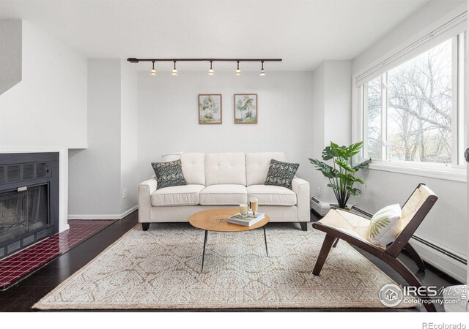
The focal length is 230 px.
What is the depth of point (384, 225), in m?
1.617
